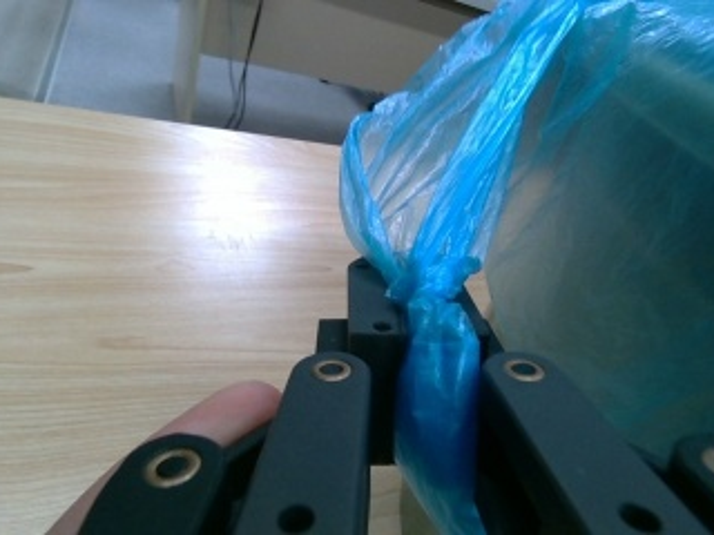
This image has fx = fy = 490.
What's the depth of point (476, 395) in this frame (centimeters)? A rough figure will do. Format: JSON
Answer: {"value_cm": 8}
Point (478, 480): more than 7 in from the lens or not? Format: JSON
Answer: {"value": false}
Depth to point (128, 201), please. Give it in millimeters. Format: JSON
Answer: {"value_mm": 327}
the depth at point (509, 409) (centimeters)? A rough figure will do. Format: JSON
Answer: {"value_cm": 7}
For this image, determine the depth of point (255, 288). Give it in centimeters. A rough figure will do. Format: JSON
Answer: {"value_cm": 30}
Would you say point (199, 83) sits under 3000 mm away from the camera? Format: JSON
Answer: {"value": true}
